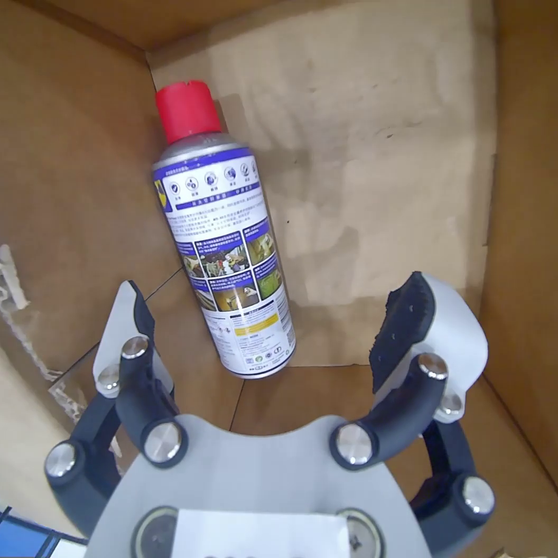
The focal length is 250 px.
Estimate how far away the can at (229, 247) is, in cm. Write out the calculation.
Actual span ≈ 19.6 cm
Edges: (173, 84), (274, 374)
Apparent span = √((274 − 173)² + (374 − 84)²) = 307 px
Depth = focal length × actual span ÷ apparent span = 250 × 19.6 ÷ 307 = 16.0 cm
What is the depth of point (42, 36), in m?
0.092
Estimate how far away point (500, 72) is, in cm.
13.7
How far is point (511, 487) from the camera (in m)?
0.136
